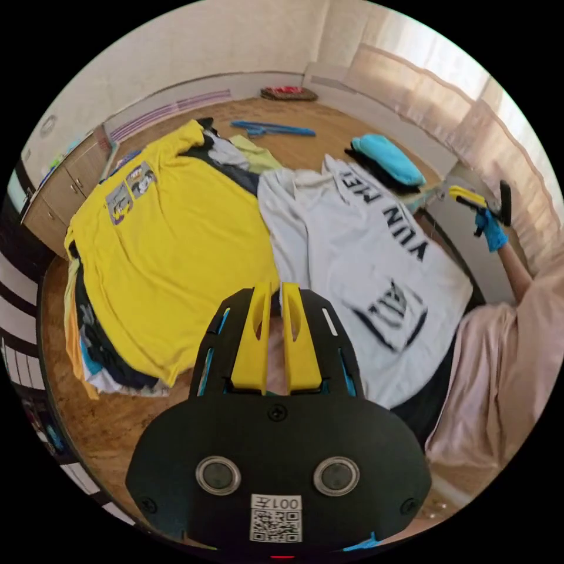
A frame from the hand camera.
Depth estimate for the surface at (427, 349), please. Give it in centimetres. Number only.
21.0
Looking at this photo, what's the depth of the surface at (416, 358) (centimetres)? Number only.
21.0
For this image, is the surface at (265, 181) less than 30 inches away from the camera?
yes
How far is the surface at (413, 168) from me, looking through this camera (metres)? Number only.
0.395
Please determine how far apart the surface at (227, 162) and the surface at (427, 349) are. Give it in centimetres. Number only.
65.5
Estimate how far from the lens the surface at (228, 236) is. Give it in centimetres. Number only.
29.6
